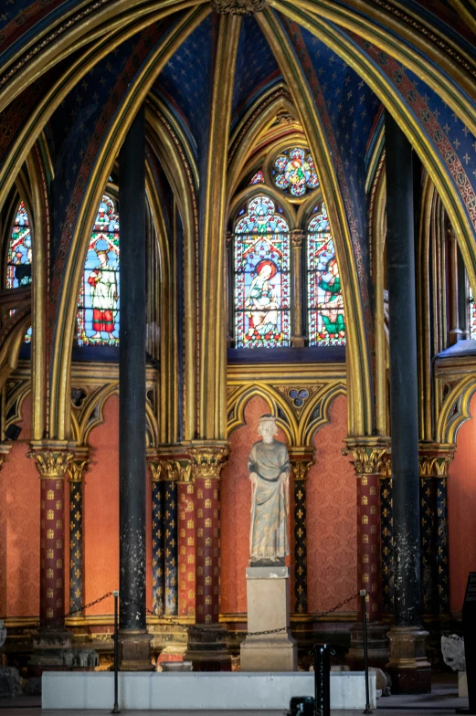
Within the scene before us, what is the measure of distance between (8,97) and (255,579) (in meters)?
7.14

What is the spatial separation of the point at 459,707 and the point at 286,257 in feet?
37.6

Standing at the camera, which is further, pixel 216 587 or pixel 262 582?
pixel 216 587

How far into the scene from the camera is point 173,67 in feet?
82.3

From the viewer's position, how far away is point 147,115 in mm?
25828

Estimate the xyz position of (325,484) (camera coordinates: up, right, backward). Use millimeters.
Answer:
(-2249, 1559, -28047)

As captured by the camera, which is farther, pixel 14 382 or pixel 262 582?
pixel 14 382

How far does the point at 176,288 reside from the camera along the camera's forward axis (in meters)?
27.7

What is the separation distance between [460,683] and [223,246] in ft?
27.9

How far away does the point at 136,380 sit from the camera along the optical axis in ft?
78.3

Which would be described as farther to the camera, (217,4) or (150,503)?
(150,503)

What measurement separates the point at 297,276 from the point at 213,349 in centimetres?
331

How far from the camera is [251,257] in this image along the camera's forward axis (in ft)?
95.7

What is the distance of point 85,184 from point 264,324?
223 inches

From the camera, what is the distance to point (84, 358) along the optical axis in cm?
2764

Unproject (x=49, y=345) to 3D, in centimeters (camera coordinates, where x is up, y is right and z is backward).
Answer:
(20, -298, -2497)

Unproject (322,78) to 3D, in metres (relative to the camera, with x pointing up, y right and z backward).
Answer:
(4.38, 1.33, -24.69)

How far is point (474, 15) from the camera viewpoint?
1934cm

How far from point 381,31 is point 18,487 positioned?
1095cm

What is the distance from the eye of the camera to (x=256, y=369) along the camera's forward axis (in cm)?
2820

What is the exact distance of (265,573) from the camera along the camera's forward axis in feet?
69.6
